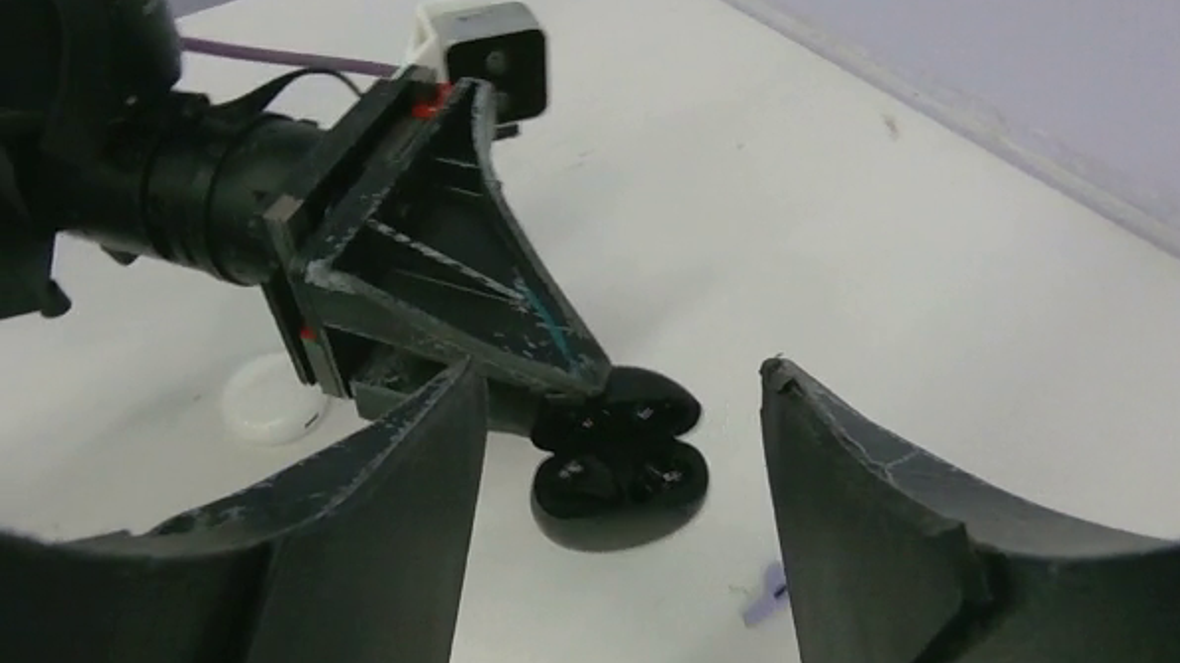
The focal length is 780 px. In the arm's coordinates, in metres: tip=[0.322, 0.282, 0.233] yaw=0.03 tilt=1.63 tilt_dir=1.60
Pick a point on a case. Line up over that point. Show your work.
Case: pixel (618, 450)
Going straight down, the gripper lands at: (603, 527)
Gap right in the picture ≈ 0.004 m
Gap up in the picture ≈ 0.019 m
Picture right, in the arm's axes = (cos(yaw), sin(yaw)) = (cos(0.03), sin(0.03)) = (1.000, 0.030)
Picture up, in the arm's axes = (-sin(yaw), cos(yaw)) = (-0.030, 1.000)
Move = gap right * picture right + gap up * picture up = 0.004 * (1.000, 0.030) + 0.019 * (-0.030, 1.000) = (0.003, 0.019) m
Goal = tip + move = (0.322, 0.282) + (0.003, 0.019) = (0.325, 0.301) m
Distance to move = sqrt(0.003^2 + 0.019^2) = 0.019 m
Lined up before moving (within 0.02 m)? 0.019 < 0.02, so yes
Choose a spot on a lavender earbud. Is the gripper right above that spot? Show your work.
Lavender earbud: pixel (763, 598)
Going straight down, the gripper lands at: (603, 527)
Gap right in the picture ≈ 0.079 m
Gap up in the picture ≈ 0.040 m (measured parallel to the ground, though from here the point appears below the landing spot)
Picture right, in the arm's axes = (cos(yaw), sin(yaw)) = (cos(0.03), sin(0.03)) = (1.000, 0.030)
Picture up, in the arm's axes = (-sin(yaw), cos(yaw)) = (-0.030, 1.000)
Move = gap right * picture right + gap up * picture up = 0.079 * (1.000, 0.030) + 0.040 * (-0.030, 1.000) = (0.078, 0.042) m
Goal = tip + move = (0.322, 0.282) + (0.078, 0.042) = (0.400, 0.324) m
Distance to move = sqrt(0.078^2 + 0.042^2) = 0.089 m
Lined up (within 0.02 m)? 0.089 >= 0.02, so no
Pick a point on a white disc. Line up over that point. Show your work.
White disc: pixel (268, 404)
Going straight down, the gripper lands at: (603, 527)
Gap right in the picture ≈ -0.154 m
Gap up in the picture ≈ 0.119 m
Picture right, in the arm's axes = (cos(yaw), sin(yaw)) = (cos(0.03), sin(0.03)) = (1.000, 0.030)
Picture up, in the arm's axes = (-sin(yaw), cos(yaw)) = (-0.030, 1.000)
Move = gap right * picture right + gap up * picture up = -0.154 * (1.000, 0.030) + 0.119 * (-0.030, 1.000) = (-0.158, 0.114) m
Goal = tip + move = (0.322, 0.282) + (-0.158, 0.114) = (0.164, 0.396) m
Distance to move = sqrt((-0.158)^2 + 0.114^2) = 0.195 m
Lined up before moving (within 0.02 m)? 0.195 >= 0.02, so no
